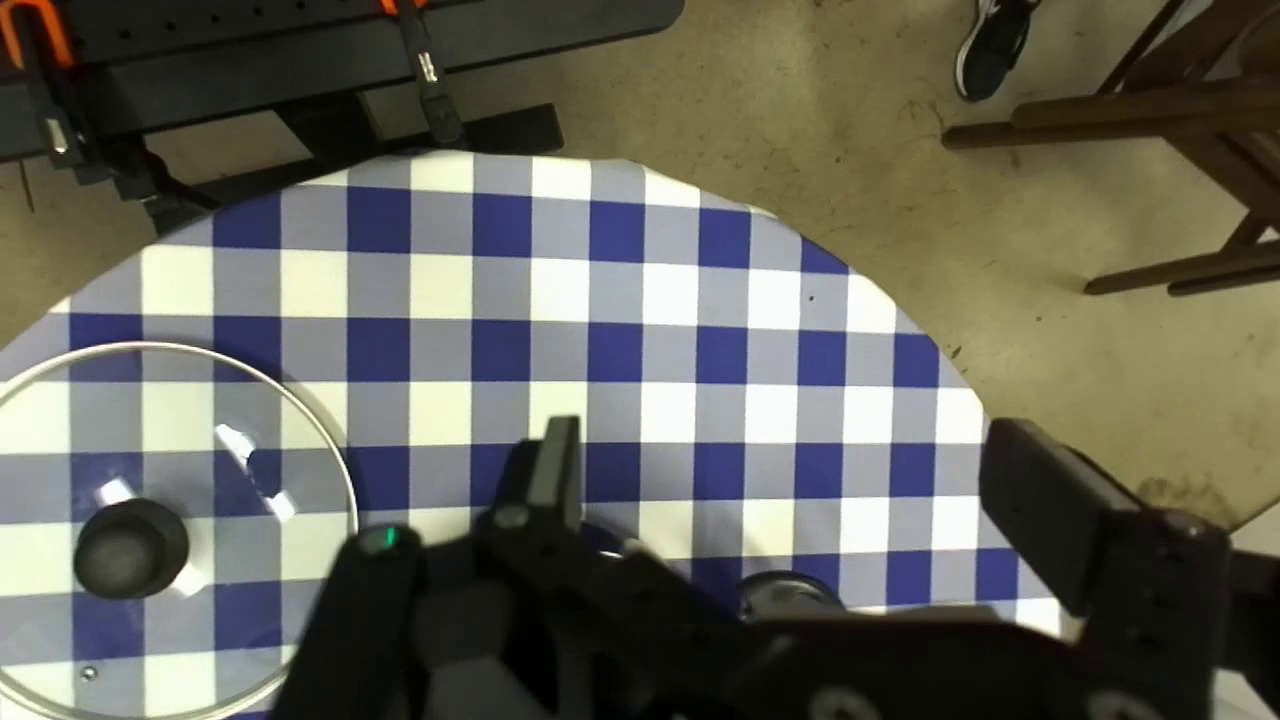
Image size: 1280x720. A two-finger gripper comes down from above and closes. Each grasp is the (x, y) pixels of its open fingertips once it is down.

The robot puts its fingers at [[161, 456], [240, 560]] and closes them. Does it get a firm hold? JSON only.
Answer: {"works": false, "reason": "misses"}

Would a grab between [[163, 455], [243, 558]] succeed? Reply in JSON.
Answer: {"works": false, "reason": "misses"}

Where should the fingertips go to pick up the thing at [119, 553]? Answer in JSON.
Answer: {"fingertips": [[96, 495], [176, 600]]}

